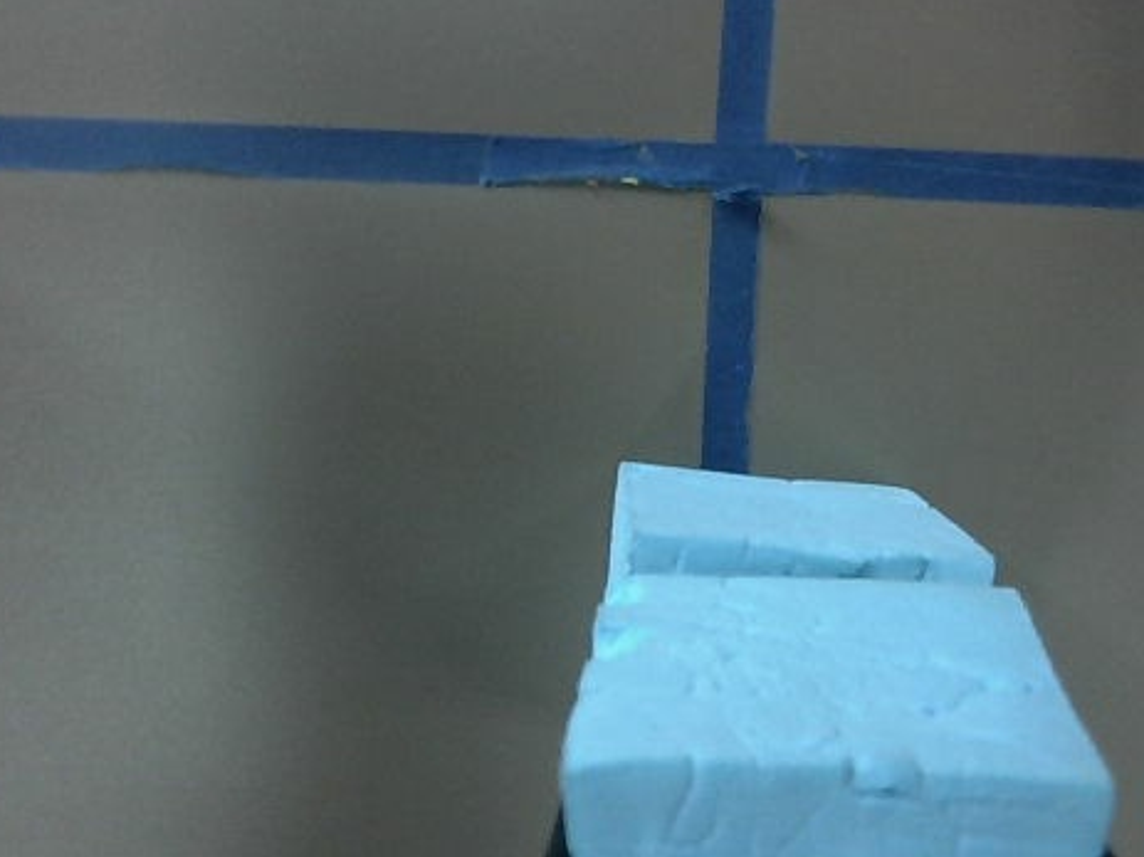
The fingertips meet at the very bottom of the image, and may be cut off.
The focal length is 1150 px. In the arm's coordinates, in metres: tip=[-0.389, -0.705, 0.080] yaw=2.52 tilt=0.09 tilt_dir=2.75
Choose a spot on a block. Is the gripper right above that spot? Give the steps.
Block: at (841, 784)
Going straight down, the gripper lands at: (812, 840)
Gap right in the image ≈ -0.002 m
Gap up in the image ≈ 0.023 m
Image right, in the arm's axes = (cos(yaw), sin(yaw)) = (cos(2.52), sin(2.52)) = (-0.813, 0.582)
Image up, in the arm's axes = (-sin(yaw), cos(yaw)) = (-0.582, -0.813)
Move = gap right · image right + gap up · image up = -0.002 · (-0.813, 0.582) + 0.023 · (-0.582, -0.813) = (-0.012, -0.020) m
Target = tip + move = (-0.389, -0.705) + (-0.012, -0.020) = (-0.401, -0.725) m
Distance to move = √((-0.012)² + (-0.020)²) = 0.023 m
Lined up (within 0.02 m)? 0.023 ≥ 0.02, so no
